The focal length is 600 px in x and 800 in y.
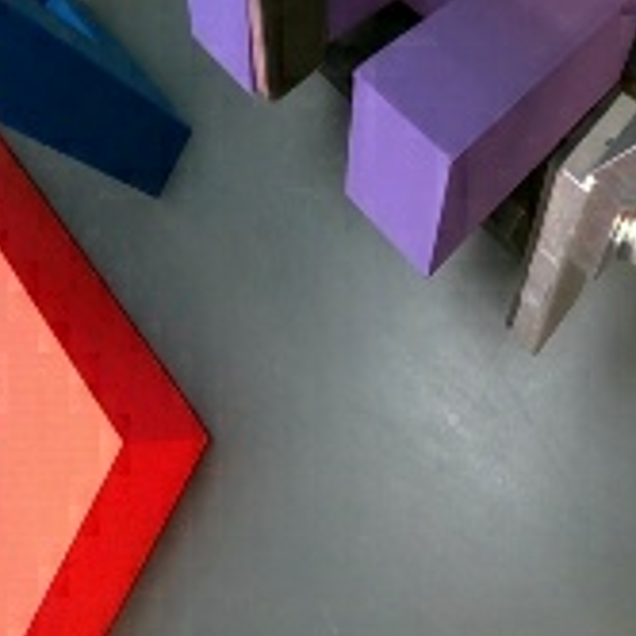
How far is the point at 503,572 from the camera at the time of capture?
203 mm

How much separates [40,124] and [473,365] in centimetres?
17.2

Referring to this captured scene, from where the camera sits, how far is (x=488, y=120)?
0.13 m

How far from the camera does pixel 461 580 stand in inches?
8.23

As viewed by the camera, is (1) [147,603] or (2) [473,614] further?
(1) [147,603]

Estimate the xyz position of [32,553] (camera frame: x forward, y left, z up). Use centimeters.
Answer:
(22.7, 10.3, -6.4)

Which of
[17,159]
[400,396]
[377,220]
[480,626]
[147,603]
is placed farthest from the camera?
[17,159]

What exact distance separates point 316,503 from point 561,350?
0.335ft

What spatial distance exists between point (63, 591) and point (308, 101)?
172 mm

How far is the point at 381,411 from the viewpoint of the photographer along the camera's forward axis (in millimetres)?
228

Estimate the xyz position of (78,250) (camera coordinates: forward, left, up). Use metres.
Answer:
(0.299, 0.115, 0.025)

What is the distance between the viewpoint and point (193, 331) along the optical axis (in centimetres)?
27.0

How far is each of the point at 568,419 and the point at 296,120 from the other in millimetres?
142

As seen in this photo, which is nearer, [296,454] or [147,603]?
[296,454]

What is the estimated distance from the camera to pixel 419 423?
221 millimetres

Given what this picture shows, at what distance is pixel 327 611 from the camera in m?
0.23

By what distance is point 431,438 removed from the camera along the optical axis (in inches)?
8.59

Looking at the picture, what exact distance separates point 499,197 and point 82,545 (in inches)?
6.79

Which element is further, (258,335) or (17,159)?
(17,159)

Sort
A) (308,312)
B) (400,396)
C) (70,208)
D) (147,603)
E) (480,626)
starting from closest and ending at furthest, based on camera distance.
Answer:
(480,626), (400,396), (308,312), (147,603), (70,208)

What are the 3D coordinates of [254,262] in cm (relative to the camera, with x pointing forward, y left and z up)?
(25.9, 2.6, 1.8)

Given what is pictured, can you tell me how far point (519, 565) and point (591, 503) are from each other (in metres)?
0.03

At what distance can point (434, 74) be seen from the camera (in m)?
0.14
